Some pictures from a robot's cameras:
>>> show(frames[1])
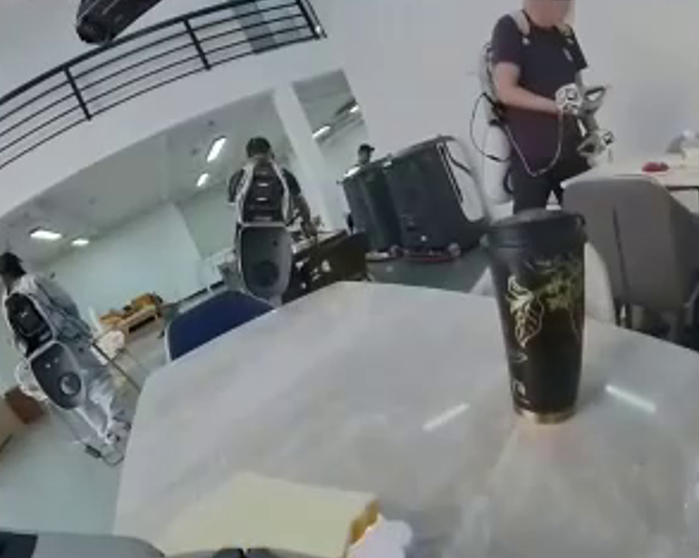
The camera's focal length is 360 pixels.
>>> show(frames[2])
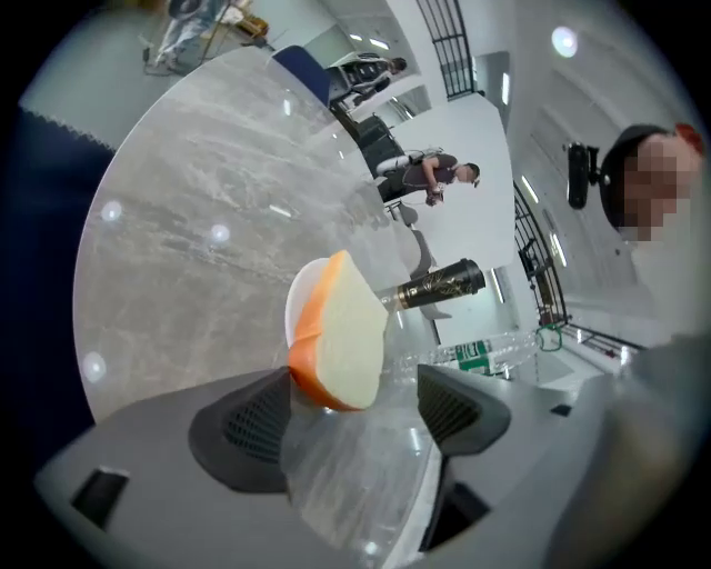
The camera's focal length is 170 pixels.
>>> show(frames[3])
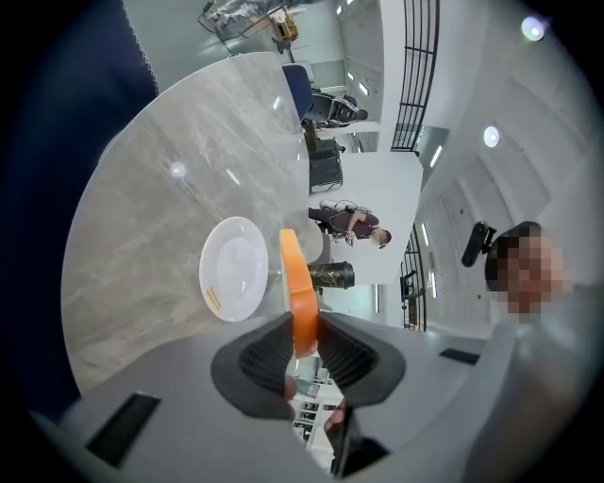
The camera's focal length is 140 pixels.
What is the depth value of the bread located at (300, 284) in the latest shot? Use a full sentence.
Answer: The range from the camera to the bread located at (300, 284) in the latest shot is 0.4 feet.
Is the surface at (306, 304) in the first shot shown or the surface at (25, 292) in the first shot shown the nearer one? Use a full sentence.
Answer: Of the surface at (306, 304) in the first shot shown and the surface at (25, 292) in the first shot shown, the shallower in depth is the surface at (306, 304) in the first shot shown.
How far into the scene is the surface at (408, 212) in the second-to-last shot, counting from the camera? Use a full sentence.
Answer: The surface at (408, 212) in the second-to-last shot appears at a camera distance of 9.6 feet.
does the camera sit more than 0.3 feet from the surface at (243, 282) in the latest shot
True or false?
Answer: True
